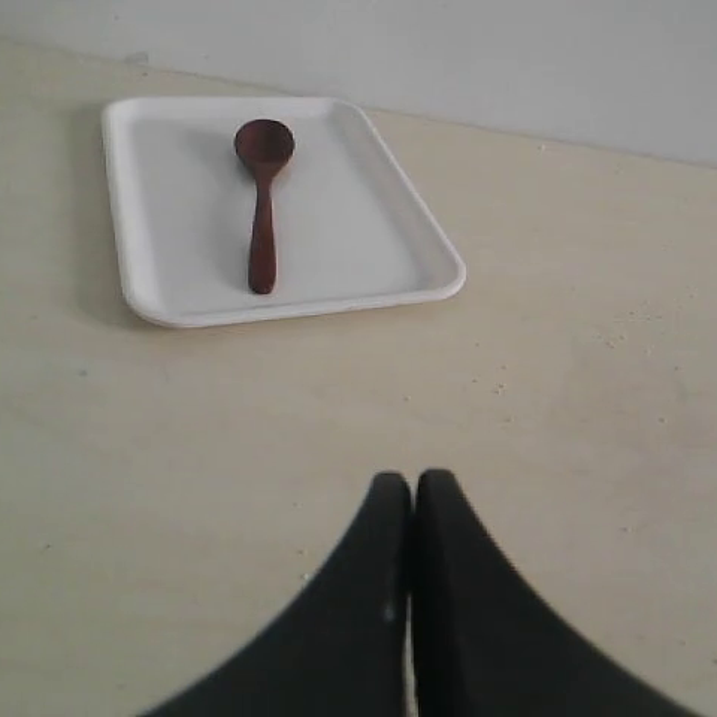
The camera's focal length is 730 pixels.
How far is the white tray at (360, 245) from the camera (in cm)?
48.4
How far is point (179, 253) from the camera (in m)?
0.437
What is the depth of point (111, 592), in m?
0.278
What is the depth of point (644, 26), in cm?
58.3
